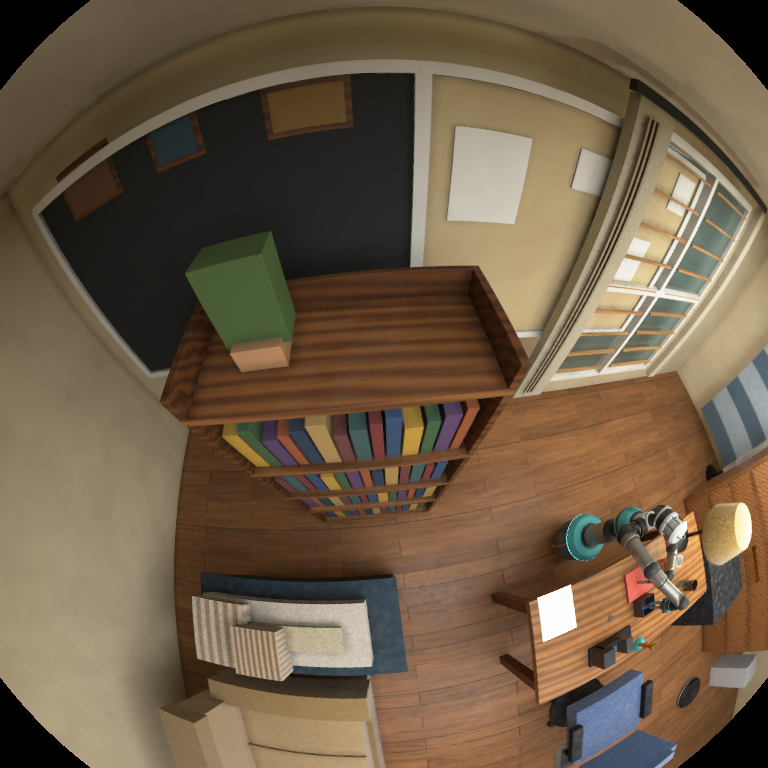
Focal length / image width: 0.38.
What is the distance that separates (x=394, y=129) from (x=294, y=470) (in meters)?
1.172

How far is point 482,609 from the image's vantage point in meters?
1.621

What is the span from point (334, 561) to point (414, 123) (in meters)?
2.494

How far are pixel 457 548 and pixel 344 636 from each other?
45.89 inches

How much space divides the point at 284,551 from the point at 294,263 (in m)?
2.021

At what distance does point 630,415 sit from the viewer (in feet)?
8.036

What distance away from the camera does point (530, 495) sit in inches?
82.83

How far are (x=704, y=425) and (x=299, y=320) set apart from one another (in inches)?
196.11

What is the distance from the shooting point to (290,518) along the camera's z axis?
2.065 m

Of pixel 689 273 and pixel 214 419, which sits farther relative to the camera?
pixel 689 273

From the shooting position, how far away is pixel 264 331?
614 mm

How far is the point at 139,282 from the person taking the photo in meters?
0.903

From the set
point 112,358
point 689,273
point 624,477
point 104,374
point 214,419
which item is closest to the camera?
point 214,419

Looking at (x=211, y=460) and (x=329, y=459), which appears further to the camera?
(x=211, y=460)

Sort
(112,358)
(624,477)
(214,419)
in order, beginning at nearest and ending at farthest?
1. (214,419)
2. (112,358)
3. (624,477)

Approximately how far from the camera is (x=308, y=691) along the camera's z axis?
36.09 inches

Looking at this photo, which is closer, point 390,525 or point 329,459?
point 329,459

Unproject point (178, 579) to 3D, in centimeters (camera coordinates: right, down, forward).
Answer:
(-178.2, 169.5, 167.3)

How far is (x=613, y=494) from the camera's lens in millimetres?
2006

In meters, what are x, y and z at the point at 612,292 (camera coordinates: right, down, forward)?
(1.303, -0.522, 1.246)

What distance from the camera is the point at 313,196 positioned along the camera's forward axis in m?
0.806

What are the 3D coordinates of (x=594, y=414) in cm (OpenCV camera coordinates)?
(220.4, 31.9, 248.9)

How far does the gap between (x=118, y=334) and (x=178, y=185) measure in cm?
95.0
